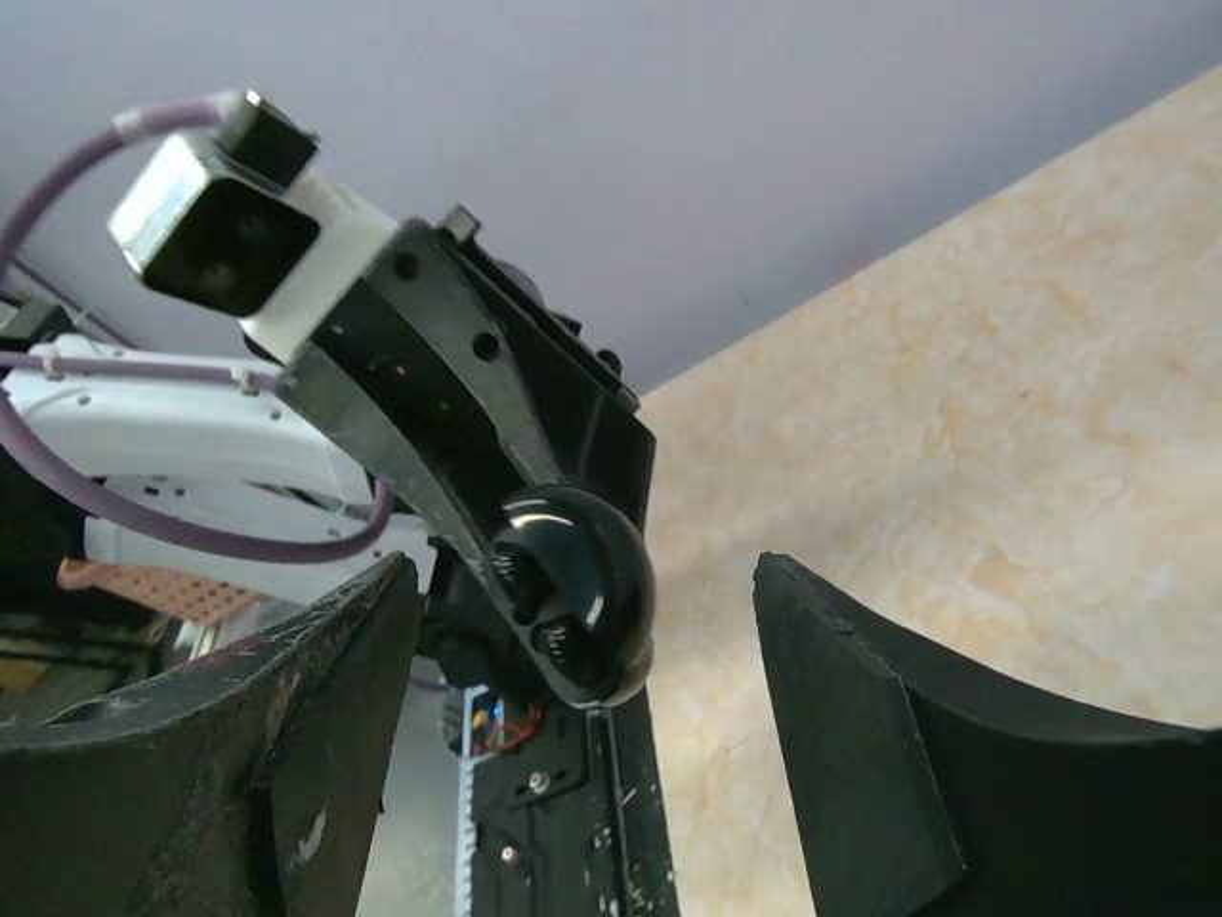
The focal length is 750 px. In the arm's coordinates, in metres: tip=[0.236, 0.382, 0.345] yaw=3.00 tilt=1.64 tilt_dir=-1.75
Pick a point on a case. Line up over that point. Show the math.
Case: pixel (575, 591)
Spot straight below the gripper: (602, 576)
Offset right in the image ≈ -0.007 m
Offset up in the image ≈ -0.001 m
Image right, in the arm's axes = (cos(yaw), sin(yaw)) = (cos(3.00), sin(3.00)) = (-0.990, 0.141)
Image up, in the arm's axes = (-sin(yaw), cos(yaw)) = (-0.141, -0.990)
Move = offset right × image right + offset up × image up = -0.007 × (-0.990, 0.141) + (-0.001) × (-0.141, -0.990) = (0.007, 0.000) m
Target = tip + move = (0.236, 0.382) + (0.007, 0.000) = (0.243, 0.382) m
Length of the move = √(0.007² + 0.000²) = 0.007 m
Lined up to begin with (within 0.02 m)? 0.007 < 0.02, so yes
